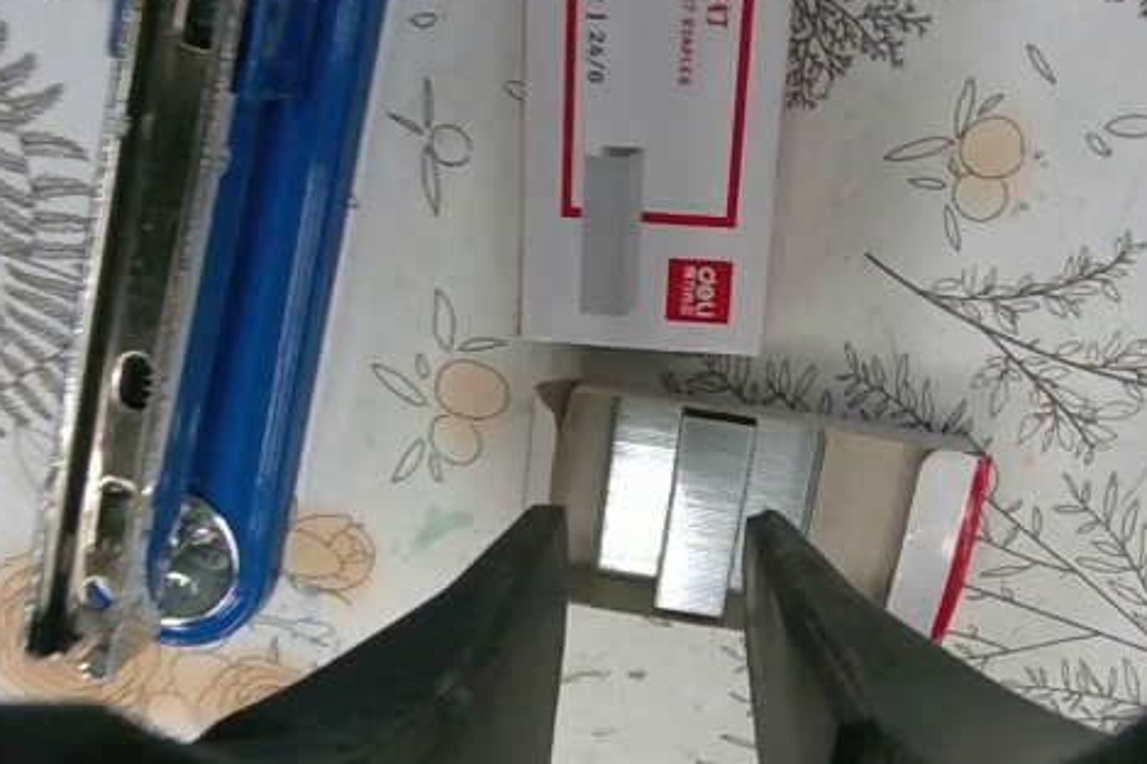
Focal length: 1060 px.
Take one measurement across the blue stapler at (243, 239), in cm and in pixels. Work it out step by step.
True size ≈ 3.8 cm
Opposite edges: (96, 218), (338, 253)
Apparent size = √((338 - 96)² + (253 - 218)²) = 245 px
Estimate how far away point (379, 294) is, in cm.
18.0
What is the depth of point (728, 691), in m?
0.20
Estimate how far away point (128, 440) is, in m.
0.16
